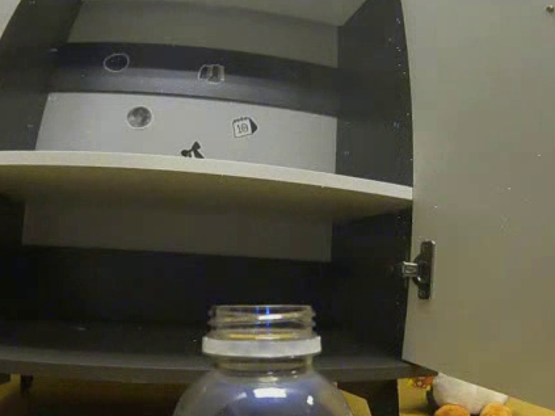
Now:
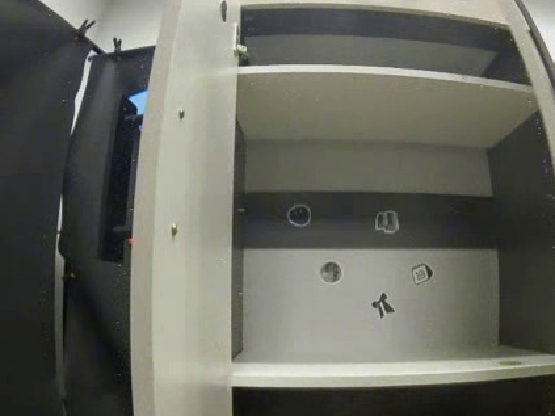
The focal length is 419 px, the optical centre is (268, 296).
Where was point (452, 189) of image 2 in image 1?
[292, 55]
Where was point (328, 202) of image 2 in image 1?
[151, 54]
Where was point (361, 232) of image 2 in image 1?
[182, 83]
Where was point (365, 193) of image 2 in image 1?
[193, 48]
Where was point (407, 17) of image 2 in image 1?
out of view
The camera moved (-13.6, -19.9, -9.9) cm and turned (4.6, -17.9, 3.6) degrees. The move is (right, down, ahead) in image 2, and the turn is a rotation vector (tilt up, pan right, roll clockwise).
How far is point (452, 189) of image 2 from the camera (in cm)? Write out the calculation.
Match in image 1: (292, 55)
Lens distortion: too large to triangulate
Depth by eye ≈ 70.2 cm
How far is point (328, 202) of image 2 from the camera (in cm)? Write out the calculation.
Match in image 1: (151, 54)
Lens distortion: too large to triangulate
Depth by eye ≈ 71.7 cm
